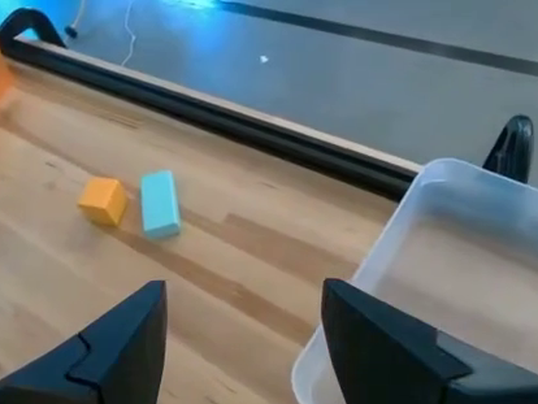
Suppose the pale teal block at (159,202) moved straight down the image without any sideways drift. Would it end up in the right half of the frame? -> no
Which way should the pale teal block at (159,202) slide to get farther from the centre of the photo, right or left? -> left
